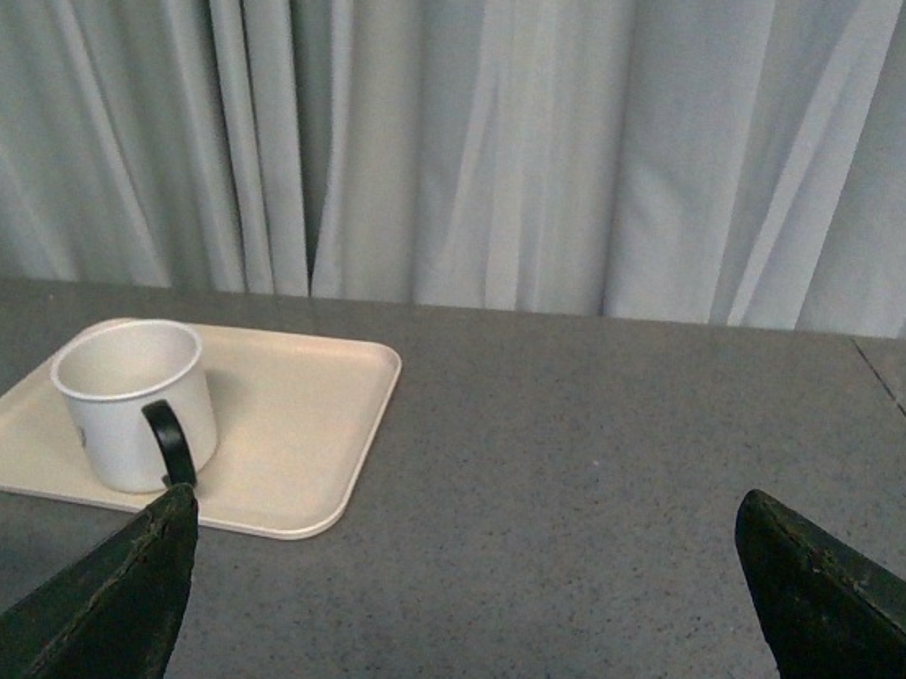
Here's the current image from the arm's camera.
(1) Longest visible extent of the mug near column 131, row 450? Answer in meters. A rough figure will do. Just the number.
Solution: 0.12
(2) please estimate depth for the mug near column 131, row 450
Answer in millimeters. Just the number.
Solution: 419
